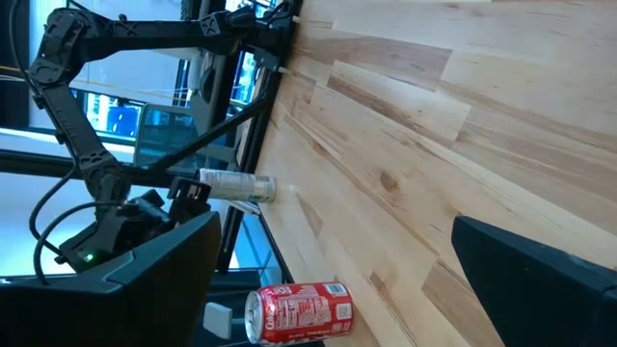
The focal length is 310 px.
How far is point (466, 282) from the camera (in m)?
0.266
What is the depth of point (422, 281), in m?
0.305
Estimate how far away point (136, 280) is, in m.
0.061
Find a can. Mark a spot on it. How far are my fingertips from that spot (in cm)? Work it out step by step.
Where the fingertips would meet: pixel (343, 227), depth ≈ 10.9 cm
Can: pixel (296, 313), depth ≈ 34.6 cm
Forward = object depth - fingertip depth = 34.6 - 10.9 = 23.7 cm
Right of the fingertips ≈ -2.9 cm
Down from the fingertips ≈ 13.7 cm
Distance = sqrt(forward^2 + right^2 + down^2) = sqrt(23.7^2 + (-2.9)^2 + 13.7^2) = 27.5 cm
